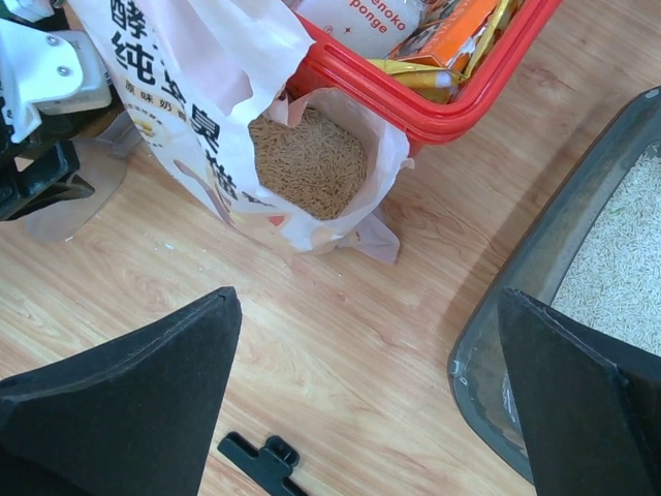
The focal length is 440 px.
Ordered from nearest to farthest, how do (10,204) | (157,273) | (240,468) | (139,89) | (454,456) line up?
(240,468), (139,89), (10,204), (454,456), (157,273)

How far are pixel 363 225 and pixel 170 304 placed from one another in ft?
0.666

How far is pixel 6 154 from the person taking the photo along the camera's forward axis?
0.312m

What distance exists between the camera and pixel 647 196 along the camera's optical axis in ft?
1.313

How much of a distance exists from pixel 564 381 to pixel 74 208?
0.494m

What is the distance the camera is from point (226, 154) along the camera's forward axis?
23.3 cm

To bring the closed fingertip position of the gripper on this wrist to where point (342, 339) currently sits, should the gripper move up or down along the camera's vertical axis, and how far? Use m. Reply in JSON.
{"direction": "down", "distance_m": 0.071}

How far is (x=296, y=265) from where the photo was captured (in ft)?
1.433

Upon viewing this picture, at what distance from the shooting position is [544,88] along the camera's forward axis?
425 mm

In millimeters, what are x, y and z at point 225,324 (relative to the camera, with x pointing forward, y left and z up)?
(114, 26, -19)

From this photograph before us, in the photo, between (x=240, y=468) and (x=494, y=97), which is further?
(x=494, y=97)

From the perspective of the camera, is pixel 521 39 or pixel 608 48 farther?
pixel 608 48

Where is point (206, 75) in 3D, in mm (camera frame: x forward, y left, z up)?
(209, 57, 80)

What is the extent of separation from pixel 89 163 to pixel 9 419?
47.9 centimetres

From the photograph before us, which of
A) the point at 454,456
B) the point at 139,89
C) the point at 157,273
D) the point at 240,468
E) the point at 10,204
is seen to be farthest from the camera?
the point at 157,273

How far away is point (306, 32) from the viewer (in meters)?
0.183

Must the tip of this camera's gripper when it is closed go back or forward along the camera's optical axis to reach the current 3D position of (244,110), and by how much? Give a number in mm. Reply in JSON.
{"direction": "forward", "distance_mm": 57}

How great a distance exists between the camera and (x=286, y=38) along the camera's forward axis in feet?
0.603

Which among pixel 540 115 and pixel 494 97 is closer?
pixel 494 97

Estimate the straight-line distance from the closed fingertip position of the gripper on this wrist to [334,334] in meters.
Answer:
0.287

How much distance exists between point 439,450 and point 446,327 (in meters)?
0.116

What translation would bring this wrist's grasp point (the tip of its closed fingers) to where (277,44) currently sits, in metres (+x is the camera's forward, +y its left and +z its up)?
(0.037, 0.029, 0.102)

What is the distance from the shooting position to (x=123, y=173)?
46.1 cm

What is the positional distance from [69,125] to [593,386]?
342 millimetres

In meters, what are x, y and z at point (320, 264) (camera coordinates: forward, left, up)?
(0.435, 0.008, -0.016)

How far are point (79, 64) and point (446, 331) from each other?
0.355 metres

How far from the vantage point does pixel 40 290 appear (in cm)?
46.1
